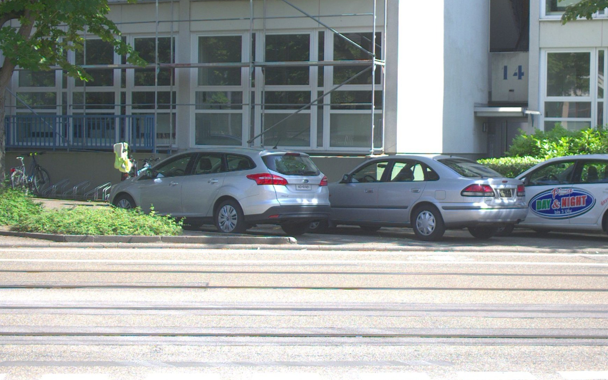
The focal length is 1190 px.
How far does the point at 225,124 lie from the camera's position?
2988cm

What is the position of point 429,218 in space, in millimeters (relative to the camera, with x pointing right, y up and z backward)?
(2065, -473, -19666)

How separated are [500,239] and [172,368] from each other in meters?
12.9

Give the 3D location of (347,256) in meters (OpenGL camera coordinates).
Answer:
(0.61, -0.94, -16.96)

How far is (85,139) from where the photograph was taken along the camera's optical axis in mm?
31545

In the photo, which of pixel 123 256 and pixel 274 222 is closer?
pixel 123 256

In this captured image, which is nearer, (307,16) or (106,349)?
(106,349)

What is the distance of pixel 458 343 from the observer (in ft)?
31.0

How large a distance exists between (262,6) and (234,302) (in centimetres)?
1815

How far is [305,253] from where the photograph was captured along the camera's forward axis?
17.2m

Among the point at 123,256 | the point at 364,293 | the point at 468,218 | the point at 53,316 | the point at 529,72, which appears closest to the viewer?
the point at 53,316

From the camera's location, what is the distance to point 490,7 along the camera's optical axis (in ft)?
110

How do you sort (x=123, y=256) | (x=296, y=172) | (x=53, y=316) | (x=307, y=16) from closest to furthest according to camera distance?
(x=53, y=316), (x=123, y=256), (x=296, y=172), (x=307, y=16)

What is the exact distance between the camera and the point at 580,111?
118 ft

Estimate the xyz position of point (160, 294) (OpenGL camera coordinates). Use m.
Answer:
(-1.45, -1.05, -12.08)

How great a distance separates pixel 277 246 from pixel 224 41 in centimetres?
1382

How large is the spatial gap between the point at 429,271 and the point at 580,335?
15.4ft

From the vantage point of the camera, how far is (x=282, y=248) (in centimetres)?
1801

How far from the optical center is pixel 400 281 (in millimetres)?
13443

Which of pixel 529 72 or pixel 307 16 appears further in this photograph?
pixel 529 72

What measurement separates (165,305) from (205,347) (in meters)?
2.07

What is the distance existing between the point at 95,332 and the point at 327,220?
1023cm

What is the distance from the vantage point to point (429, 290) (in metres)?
12.8
